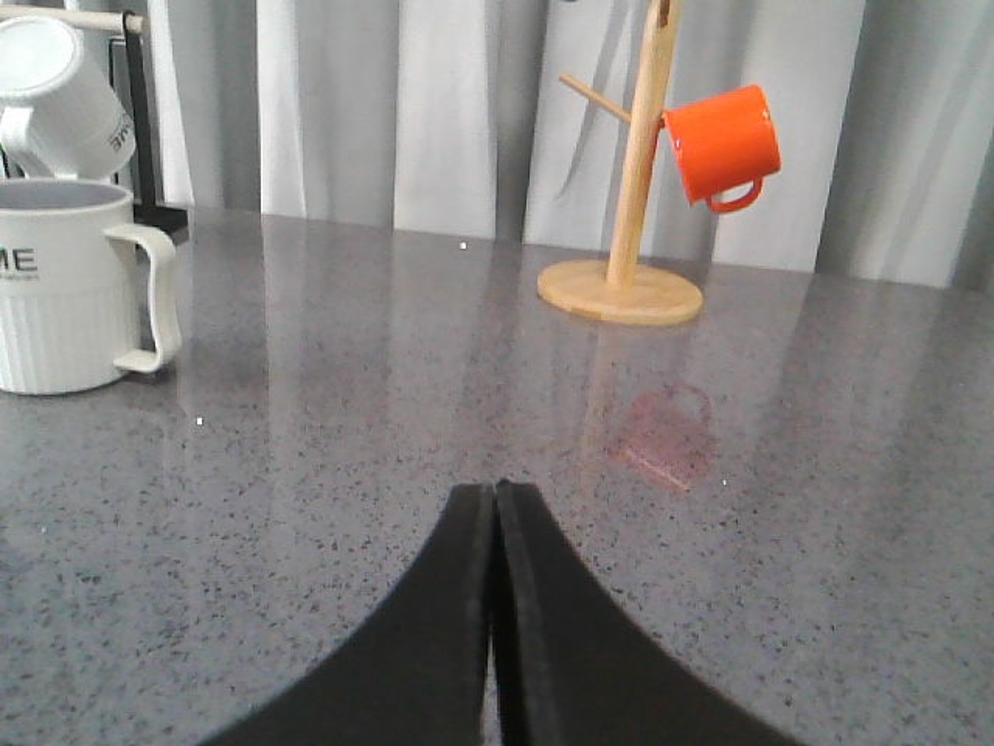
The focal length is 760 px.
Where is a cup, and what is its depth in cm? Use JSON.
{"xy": [70, 237], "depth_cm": 36.3}
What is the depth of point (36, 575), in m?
0.272
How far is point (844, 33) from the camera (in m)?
0.638
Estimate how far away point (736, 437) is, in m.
0.411
